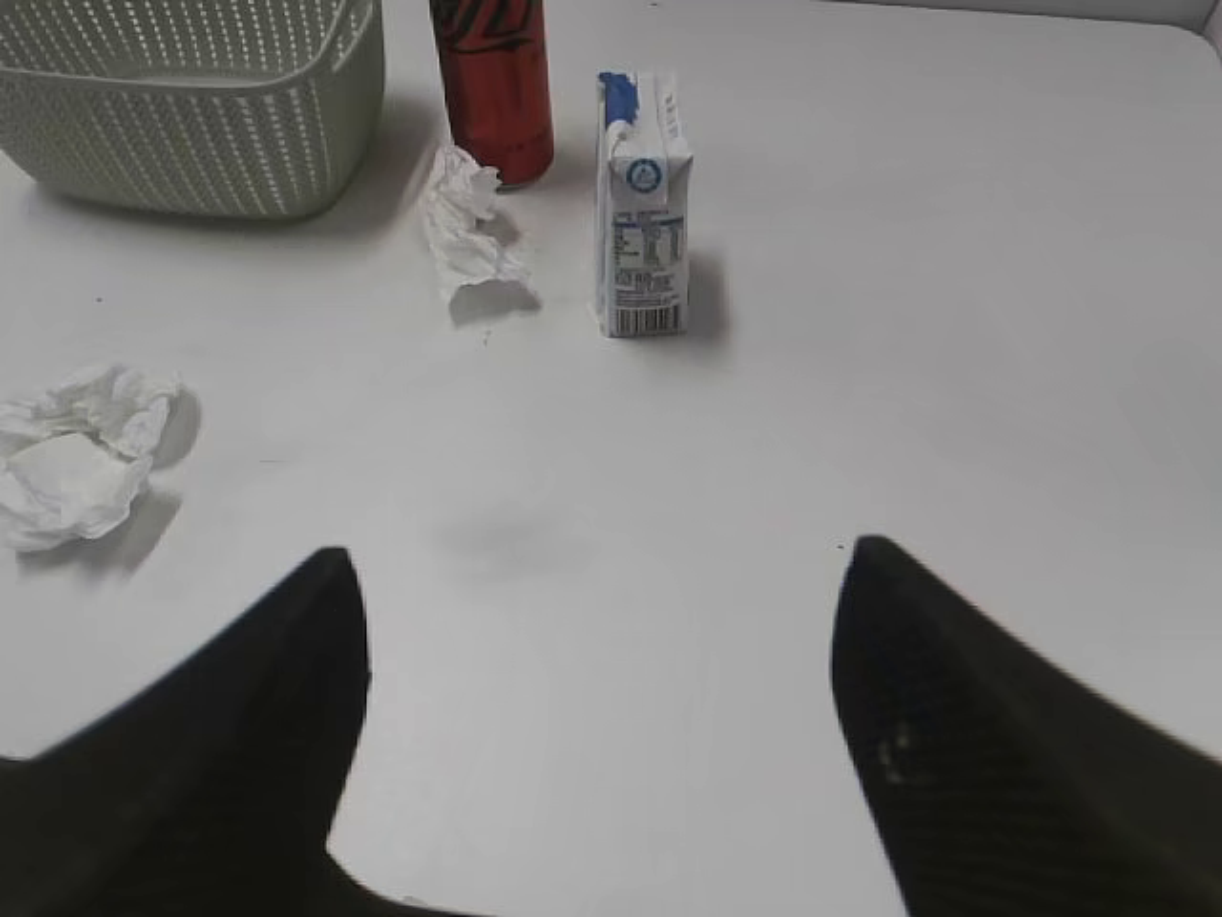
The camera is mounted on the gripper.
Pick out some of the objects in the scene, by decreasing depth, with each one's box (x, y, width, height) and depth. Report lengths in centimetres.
crumpled white tissue: [424, 145, 105, 159]; 47.5 cm
red can: [432, 0, 122, 187]; 46.0 cm
gray plastic basket: [0, 0, 384, 220]; 43.4 cm
crumpled white tissue: [0, 365, 181, 187]; 39.6 cm
white and blue carton: [596, 73, 97, 265]; 38.1 cm

